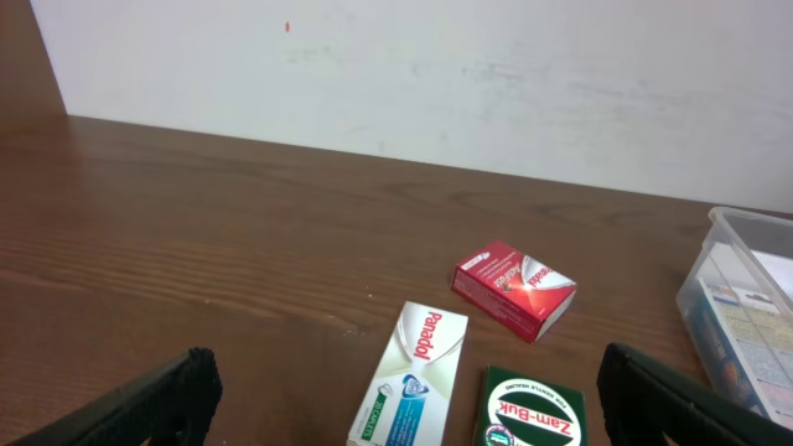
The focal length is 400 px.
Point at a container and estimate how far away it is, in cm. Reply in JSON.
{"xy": [736, 291], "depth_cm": 30.1}
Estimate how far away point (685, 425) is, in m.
0.062
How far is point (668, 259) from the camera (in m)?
0.462
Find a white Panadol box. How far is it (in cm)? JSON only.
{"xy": [400, 420], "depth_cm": 23.1}
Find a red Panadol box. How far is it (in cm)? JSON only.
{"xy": [502, 279], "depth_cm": 34.7}
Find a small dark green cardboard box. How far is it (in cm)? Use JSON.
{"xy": [533, 414], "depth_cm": 24.6}
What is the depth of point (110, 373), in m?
0.265
